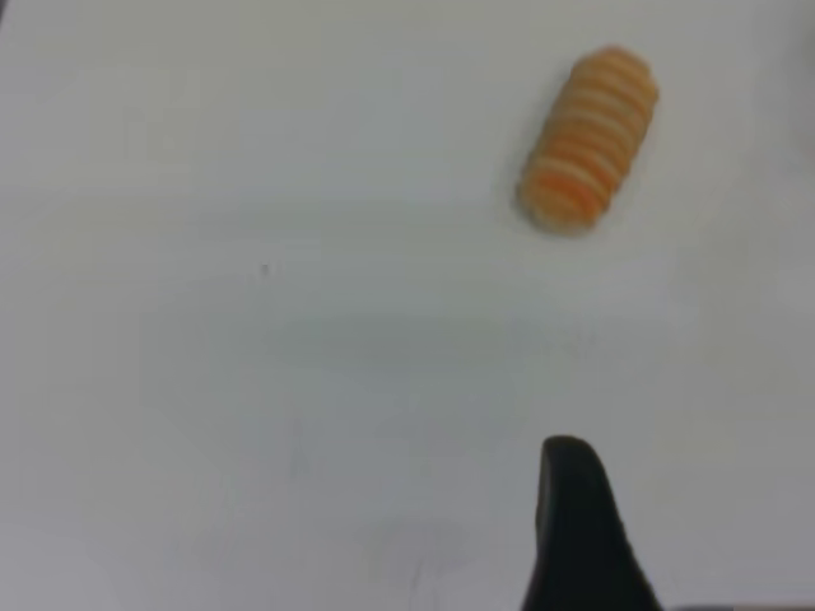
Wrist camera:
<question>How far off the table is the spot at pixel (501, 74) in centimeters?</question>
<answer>0</answer>
